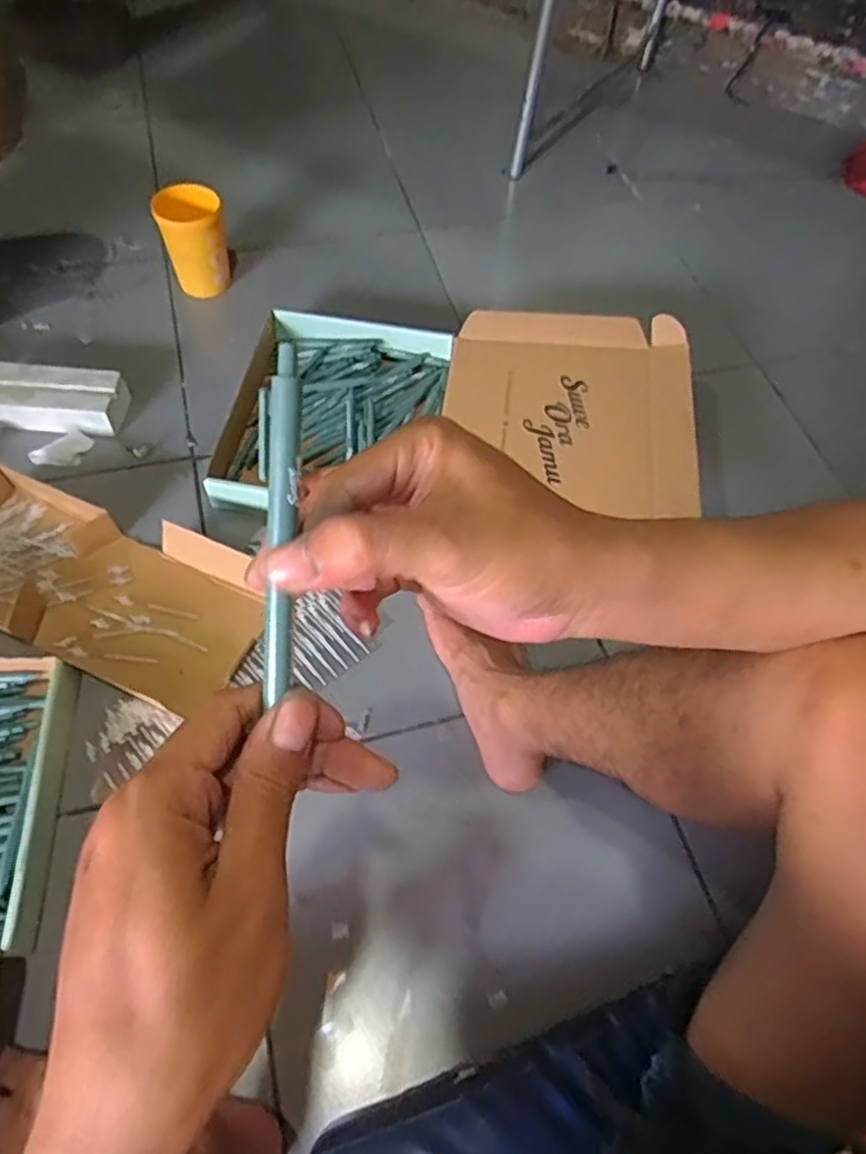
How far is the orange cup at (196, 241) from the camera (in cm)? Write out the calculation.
Edge pixels: (177, 183), (220, 294)
Physical span ≈ 17.0 cm
Apparent span = √((220 − 177)² + (294 − 183)²) = 119 px
Focal length ≈ 690 px
Depth = focal length × physical span / apparent span = 690 × 17.0 / 119 = 98.6 cm
